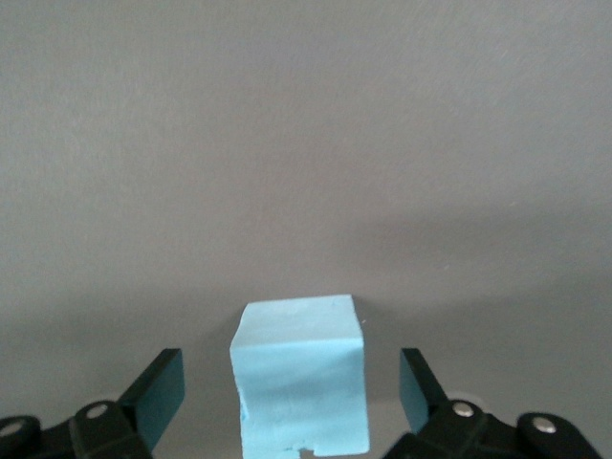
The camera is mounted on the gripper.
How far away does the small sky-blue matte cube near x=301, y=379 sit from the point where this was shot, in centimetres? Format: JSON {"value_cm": 16.5}
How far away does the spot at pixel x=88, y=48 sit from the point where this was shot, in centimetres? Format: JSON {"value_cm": 19.9}
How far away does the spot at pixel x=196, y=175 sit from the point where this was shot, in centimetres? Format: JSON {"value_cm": 21.1}
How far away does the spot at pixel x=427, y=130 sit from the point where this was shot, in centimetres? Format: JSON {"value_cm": 21.4}
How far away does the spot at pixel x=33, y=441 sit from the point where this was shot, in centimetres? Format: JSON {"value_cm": 9.9}
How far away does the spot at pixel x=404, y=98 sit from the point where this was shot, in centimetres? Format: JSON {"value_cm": 21.1}
